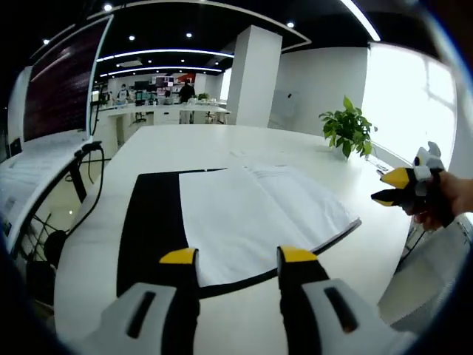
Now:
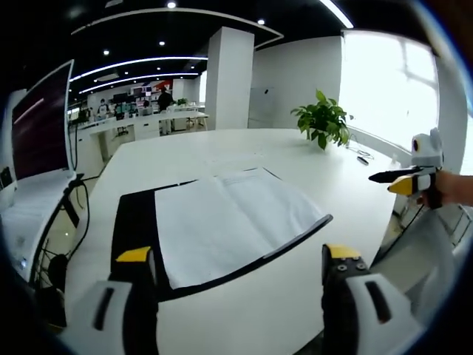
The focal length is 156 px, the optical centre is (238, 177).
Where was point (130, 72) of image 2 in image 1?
[153, 61]
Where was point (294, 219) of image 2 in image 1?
[329, 219]
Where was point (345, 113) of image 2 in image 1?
[370, 124]
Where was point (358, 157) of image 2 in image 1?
[377, 170]
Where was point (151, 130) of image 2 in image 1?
[171, 119]
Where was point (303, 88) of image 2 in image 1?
[326, 96]
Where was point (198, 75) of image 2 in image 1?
[221, 72]
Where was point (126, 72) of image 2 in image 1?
[150, 61]
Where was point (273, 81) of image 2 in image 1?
[296, 86]
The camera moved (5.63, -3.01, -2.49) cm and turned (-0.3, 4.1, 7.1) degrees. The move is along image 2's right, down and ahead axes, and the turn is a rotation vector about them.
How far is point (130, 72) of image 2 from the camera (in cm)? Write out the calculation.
Same point in image 1: (153, 61)
Lens distortion: too large to triangulate
Depth by eye ~ 402.7 cm
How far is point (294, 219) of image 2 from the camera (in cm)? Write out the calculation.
Same point in image 1: (329, 219)
Lens distortion: too large to triangulate
Depth by eye ~ 31.5 cm
